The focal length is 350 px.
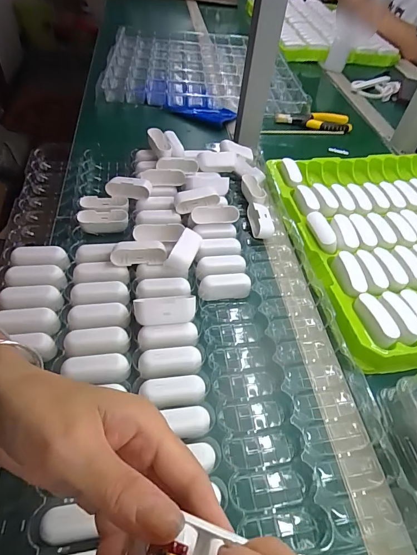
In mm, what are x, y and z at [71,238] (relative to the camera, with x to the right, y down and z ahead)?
(-177, -50, 453)

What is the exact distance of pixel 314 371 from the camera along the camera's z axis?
0.382 meters

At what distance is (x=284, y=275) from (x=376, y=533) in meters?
0.279

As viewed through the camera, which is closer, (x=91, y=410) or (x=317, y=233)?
(x=91, y=410)

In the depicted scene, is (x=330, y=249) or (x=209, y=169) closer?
(x=330, y=249)

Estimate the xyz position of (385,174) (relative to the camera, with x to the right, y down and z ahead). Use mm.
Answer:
(335, -195, 650)

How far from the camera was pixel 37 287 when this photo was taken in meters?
0.397

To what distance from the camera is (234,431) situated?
33.6cm

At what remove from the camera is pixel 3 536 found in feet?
0.901

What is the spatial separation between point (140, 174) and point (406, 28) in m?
1.008

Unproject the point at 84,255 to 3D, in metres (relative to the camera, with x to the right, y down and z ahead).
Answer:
(-0.153, -0.027, 0.433)

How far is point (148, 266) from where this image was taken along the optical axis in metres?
0.428

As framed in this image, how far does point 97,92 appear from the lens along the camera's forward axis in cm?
74.6

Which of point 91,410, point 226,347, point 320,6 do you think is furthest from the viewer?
point 320,6

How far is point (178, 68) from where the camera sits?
2.770 ft

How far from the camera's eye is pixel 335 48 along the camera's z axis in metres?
0.946

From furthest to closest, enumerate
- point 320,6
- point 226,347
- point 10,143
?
point 10,143 > point 320,6 > point 226,347

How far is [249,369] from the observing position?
38.1cm

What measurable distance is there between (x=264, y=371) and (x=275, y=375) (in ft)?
0.041

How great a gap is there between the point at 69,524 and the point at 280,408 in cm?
20.7

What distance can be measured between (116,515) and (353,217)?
48.2cm

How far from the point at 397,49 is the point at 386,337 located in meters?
1.039

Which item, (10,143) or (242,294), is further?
(10,143)
